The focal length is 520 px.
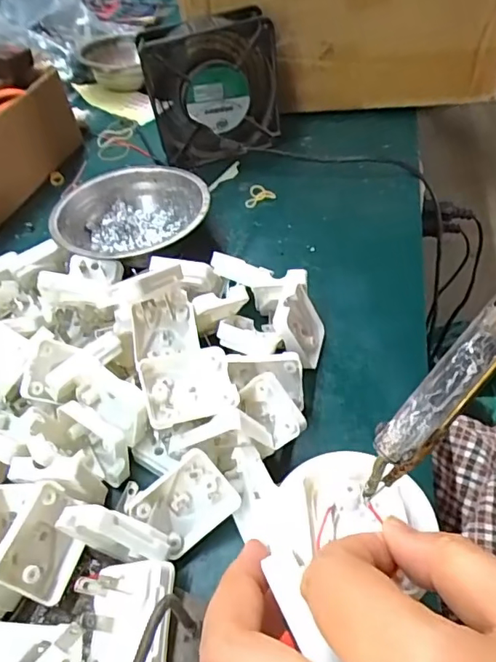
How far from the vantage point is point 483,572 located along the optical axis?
0.148 m

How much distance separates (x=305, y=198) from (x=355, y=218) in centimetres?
5.2

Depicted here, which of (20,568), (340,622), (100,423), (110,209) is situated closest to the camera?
(340,622)

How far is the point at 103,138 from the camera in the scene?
0.573 metres

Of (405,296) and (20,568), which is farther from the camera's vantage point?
(405,296)

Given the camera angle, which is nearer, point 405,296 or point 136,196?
point 405,296

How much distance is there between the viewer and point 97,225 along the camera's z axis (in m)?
0.452

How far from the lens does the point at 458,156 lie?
1.786 metres

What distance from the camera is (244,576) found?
0.167 meters

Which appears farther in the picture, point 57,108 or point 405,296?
point 57,108

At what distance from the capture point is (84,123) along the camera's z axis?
58.7 centimetres

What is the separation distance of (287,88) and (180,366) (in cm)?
38.3

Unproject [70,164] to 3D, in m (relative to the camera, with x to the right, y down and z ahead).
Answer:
(-0.190, -0.179, 0.554)

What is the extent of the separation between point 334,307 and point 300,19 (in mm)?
302

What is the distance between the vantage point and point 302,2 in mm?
483

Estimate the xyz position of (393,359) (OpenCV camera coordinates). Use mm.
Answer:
(94, 19, 334)

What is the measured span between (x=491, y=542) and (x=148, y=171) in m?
0.385

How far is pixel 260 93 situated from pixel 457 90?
19.9 cm

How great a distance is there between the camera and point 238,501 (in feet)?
0.886

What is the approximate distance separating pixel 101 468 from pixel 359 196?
31.4 centimetres

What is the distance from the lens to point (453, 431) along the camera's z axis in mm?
349

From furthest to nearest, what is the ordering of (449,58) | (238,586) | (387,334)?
(449,58) → (387,334) → (238,586)

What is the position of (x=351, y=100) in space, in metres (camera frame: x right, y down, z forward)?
(0.109, -0.243, 0.545)
